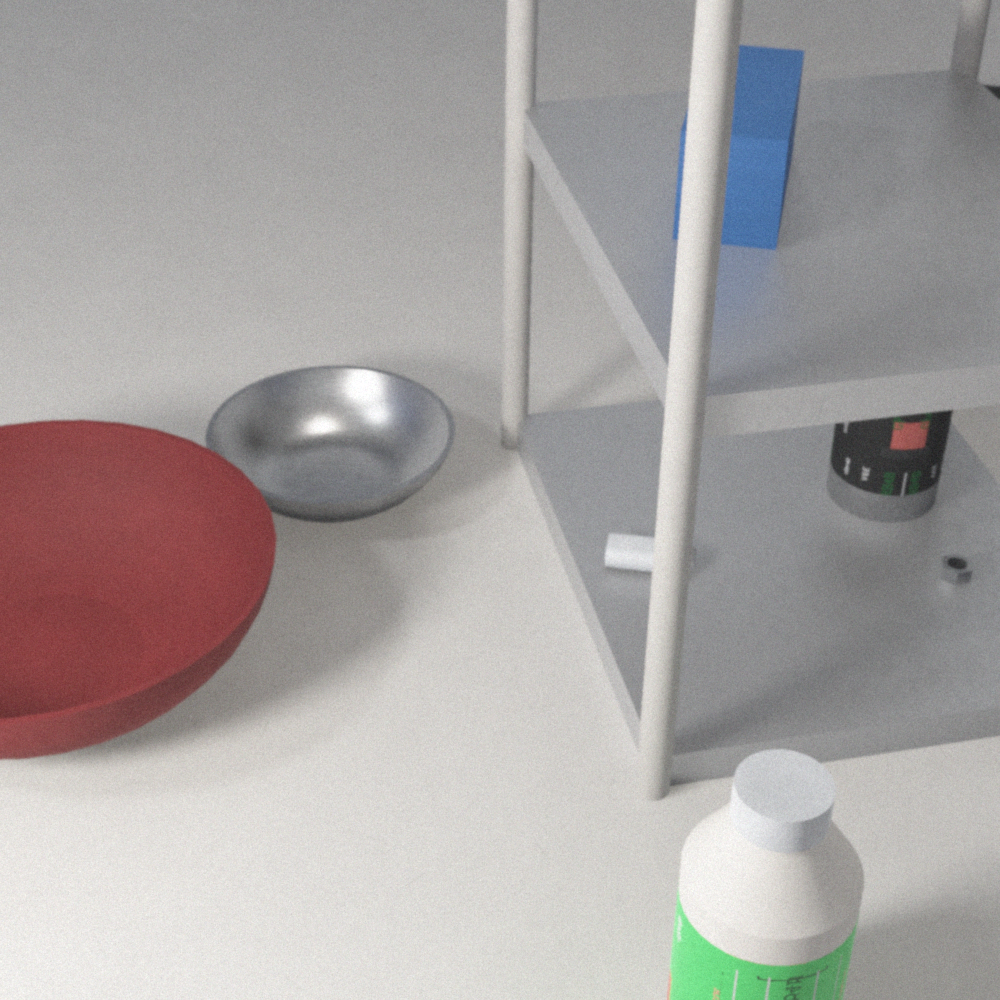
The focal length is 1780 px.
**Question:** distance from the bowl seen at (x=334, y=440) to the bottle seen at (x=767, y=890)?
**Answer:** 16.1 in

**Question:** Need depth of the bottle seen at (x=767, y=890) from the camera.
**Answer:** 20.6 in

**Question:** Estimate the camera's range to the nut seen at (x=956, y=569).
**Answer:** 30.0 in

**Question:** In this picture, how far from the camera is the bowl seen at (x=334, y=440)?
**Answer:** 34.3 in

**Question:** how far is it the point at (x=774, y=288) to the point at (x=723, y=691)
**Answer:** 6.6 in

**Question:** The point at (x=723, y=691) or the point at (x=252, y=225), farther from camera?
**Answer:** The point at (x=252, y=225)

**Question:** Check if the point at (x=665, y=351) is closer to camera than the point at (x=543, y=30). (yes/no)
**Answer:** Yes

